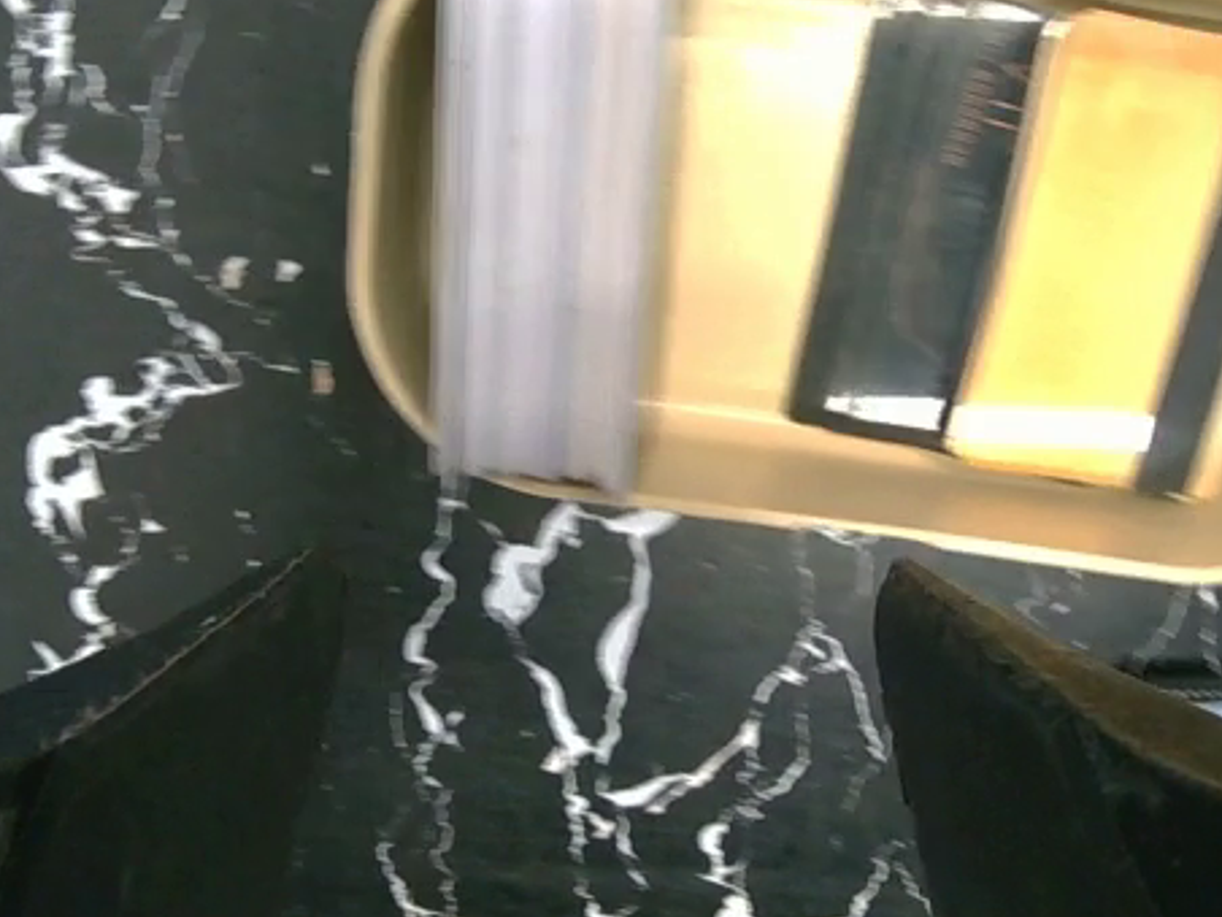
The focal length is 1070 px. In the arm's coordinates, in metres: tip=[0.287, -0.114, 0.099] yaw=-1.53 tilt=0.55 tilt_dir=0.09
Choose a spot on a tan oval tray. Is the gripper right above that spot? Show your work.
Tan oval tray: pixel (855, 520)
Spot straight below the gripper: (613, 503)
Error right in the picture ≈ 0.043 m
Error up in the picture ≈ -0.010 m
Picture right, in the arm's axes = (cos(yaw), sin(yaw)) = (cos(-1.53), sin(-1.53)) = (0.041, -0.999)
Picture up, in the arm's axes = (-sin(yaw), cos(yaw)) = (0.999, 0.041)
Move = error right · picture right + error up · picture up = 0.043 · (0.041, -0.999) + (-0.010) · (0.999, 0.041) = (-0.008, -0.043) m
Target = tip + move = (0.287, -0.114) + (-0.008, -0.043) = (0.279, -0.157) m
Distance to move = √((-0.008)² + (-0.043)²) = 0.044 m
Lined up (within 0.02 m)? 0.044 ≥ 0.02, so no
